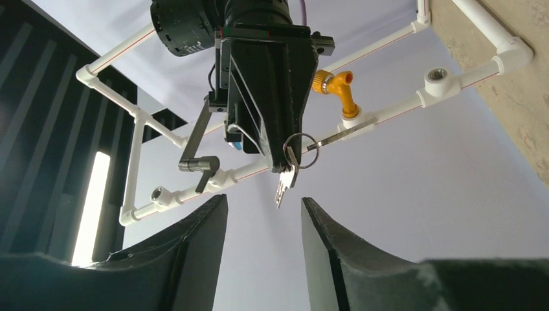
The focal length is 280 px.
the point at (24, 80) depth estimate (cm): 193
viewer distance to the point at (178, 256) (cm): 8
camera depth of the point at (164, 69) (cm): 93
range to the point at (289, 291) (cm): 71
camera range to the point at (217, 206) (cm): 12
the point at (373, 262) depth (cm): 7
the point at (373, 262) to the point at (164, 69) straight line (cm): 101
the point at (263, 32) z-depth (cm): 17
